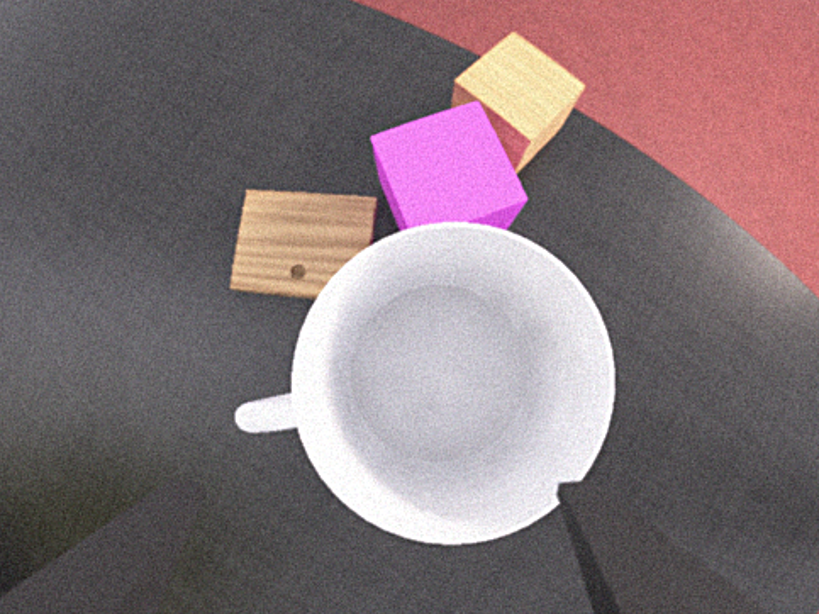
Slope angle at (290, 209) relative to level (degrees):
0
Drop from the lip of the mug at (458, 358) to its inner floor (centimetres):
10.3
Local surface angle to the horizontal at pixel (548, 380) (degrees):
89
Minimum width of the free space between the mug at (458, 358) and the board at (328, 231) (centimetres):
0.6
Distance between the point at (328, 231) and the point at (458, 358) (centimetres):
9.5
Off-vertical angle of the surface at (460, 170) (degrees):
90
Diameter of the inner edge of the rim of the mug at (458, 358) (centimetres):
9.3
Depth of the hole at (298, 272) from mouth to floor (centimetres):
0.5
